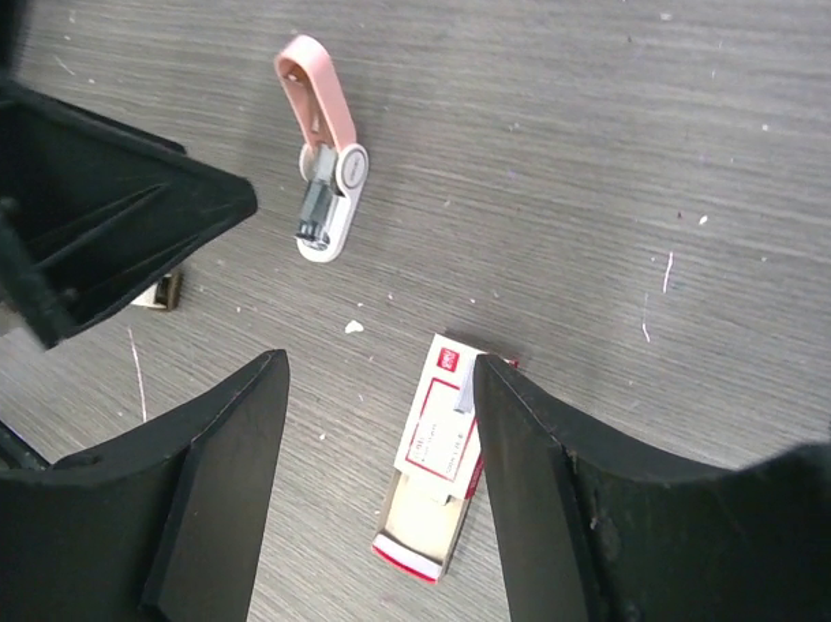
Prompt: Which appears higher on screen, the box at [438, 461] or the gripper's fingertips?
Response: the gripper's fingertips

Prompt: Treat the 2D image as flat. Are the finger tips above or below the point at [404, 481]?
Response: above

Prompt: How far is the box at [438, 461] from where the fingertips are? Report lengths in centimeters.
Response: 11.8cm

